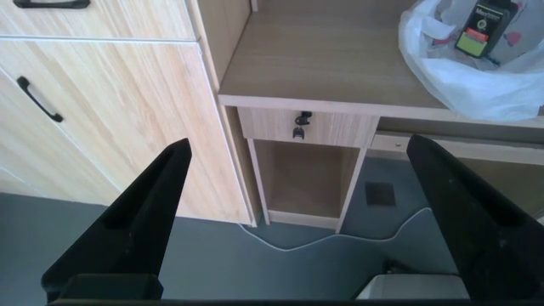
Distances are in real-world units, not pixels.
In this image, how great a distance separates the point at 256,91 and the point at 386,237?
838 mm

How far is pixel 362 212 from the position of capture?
114.7cm

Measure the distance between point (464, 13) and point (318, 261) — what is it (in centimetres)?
86.4

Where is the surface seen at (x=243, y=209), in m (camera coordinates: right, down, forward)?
(-0.095, 0.174, 0.948)

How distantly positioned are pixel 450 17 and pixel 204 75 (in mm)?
533

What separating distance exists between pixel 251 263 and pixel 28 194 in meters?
0.95

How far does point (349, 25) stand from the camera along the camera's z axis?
689 millimetres

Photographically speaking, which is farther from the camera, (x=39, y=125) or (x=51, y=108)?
(x=39, y=125)

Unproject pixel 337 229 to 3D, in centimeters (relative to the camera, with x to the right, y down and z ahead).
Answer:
(24.5, 26.5, 104.5)

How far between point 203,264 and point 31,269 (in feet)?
2.16

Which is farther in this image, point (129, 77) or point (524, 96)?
point (129, 77)

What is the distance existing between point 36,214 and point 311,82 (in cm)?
134.0

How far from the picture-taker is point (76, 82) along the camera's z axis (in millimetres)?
579

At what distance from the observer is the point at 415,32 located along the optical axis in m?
0.52

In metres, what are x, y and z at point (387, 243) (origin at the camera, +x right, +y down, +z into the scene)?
(0.443, 0.329, 1.078)

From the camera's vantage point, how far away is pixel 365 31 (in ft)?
2.19

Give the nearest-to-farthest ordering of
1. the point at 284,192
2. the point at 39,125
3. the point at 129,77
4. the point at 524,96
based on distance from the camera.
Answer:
the point at 524,96
the point at 129,77
the point at 39,125
the point at 284,192

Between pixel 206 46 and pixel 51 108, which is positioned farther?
pixel 51 108

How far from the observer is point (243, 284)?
1.01 m

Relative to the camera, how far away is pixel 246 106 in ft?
1.85

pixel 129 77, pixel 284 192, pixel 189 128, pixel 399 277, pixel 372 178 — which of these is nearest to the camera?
pixel 129 77

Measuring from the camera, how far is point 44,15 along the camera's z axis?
0.47 m

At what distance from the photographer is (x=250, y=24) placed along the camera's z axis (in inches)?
27.97
